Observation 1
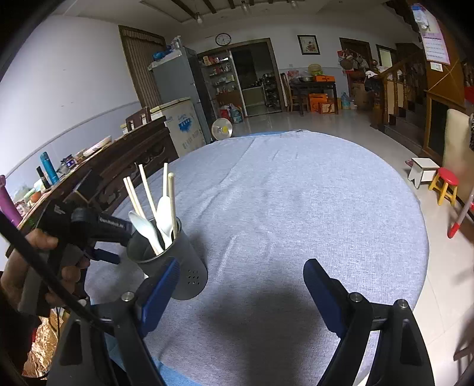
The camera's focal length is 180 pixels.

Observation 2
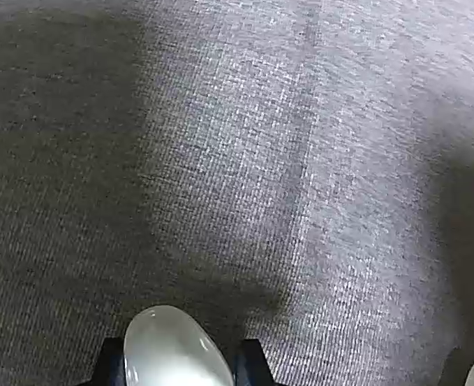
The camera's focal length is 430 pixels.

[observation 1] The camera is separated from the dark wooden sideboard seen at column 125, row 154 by 609 millimeters.
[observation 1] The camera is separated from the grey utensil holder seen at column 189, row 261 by 211 millimeters.
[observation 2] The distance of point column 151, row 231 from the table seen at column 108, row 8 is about 80 millimeters.
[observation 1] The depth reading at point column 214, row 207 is 398 millimeters.
